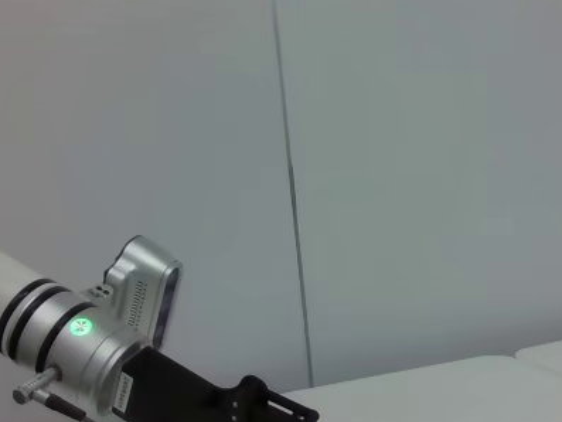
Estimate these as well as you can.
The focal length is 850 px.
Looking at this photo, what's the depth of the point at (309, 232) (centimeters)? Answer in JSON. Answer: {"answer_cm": 94.1}
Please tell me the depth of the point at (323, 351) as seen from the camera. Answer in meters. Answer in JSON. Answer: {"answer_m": 0.954}
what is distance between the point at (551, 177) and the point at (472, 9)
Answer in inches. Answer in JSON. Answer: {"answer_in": 8.6}
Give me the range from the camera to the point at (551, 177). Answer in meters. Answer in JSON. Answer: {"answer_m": 1.000}
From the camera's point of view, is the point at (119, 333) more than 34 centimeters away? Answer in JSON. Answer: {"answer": true}
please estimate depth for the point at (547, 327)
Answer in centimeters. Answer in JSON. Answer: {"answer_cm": 101.3}
